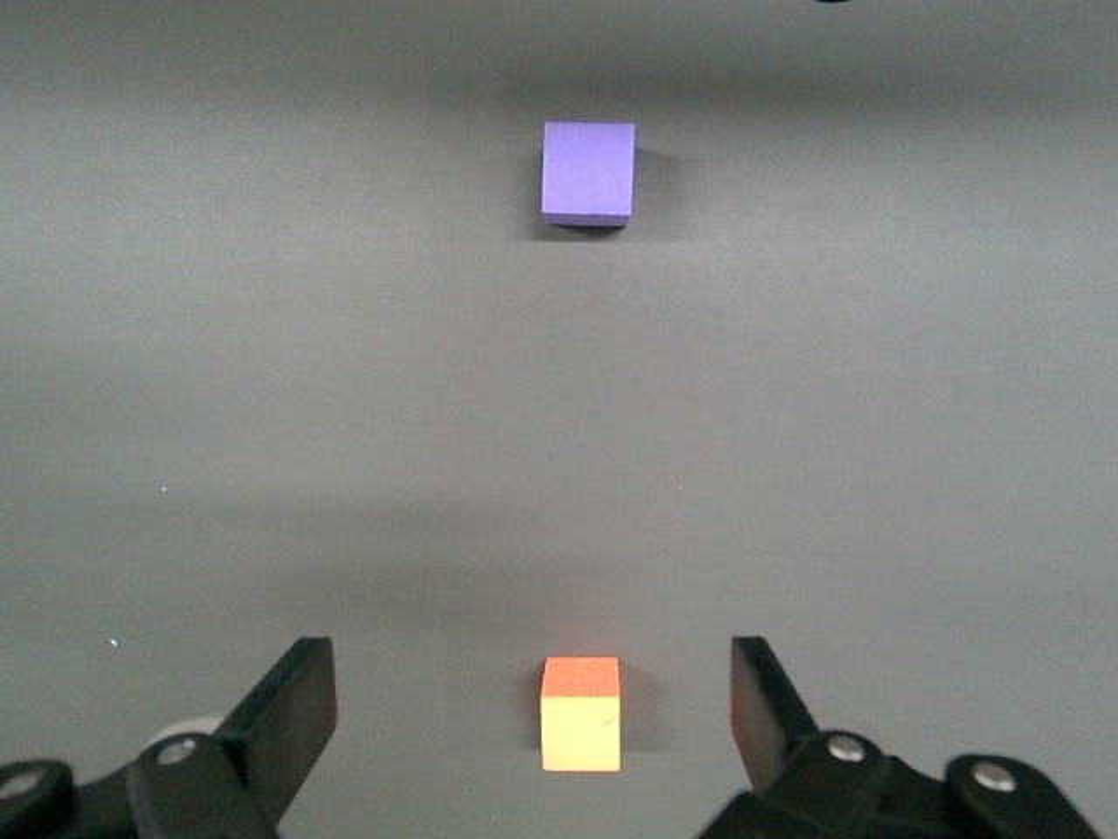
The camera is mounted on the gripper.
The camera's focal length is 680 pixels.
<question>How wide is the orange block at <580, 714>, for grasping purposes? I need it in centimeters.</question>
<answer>6 cm</answer>
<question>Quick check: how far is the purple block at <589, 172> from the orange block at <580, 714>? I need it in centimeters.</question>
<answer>39 cm</answer>
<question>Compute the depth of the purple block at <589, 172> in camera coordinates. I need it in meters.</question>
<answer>0.45 m</answer>
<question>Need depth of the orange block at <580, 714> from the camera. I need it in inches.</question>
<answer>20 in</answer>
